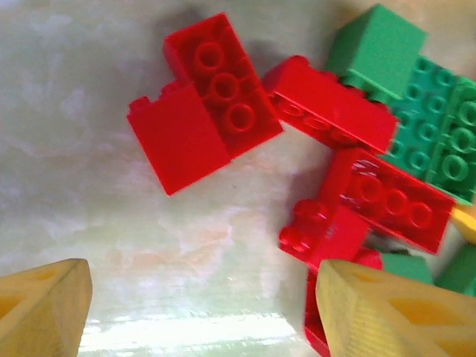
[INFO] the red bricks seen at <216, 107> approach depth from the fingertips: 8.0 cm.
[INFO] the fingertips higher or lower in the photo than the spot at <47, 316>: Higher.
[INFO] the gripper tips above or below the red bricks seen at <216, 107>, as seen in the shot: Below.
